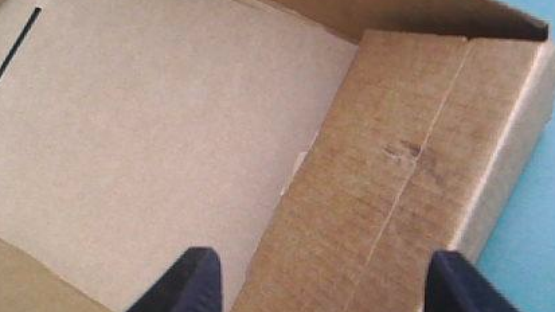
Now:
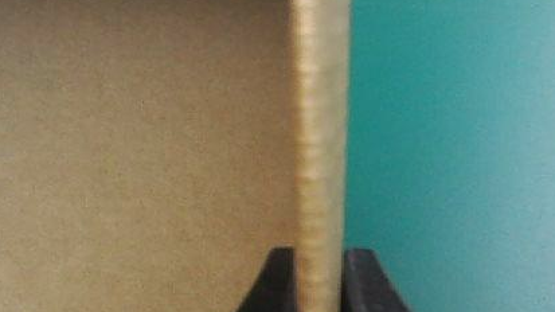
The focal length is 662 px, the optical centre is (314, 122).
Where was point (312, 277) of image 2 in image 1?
moved
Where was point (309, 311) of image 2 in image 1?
moved
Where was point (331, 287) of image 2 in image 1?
moved
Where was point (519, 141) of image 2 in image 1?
out of view
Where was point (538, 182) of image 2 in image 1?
out of view
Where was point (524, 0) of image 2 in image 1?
out of view
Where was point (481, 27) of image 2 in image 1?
out of view
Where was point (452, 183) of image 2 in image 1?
out of view
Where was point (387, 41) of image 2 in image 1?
out of view
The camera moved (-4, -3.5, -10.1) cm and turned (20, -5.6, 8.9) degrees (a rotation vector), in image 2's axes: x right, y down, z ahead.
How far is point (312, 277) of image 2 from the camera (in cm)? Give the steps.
In image 1: it moved, so can't triangulate
Depth by eye ≈ 8.9 cm
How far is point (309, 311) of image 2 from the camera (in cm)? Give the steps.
In image 1: it moved, so can't triangulate
Depth by eye ≈ 9.1 cm
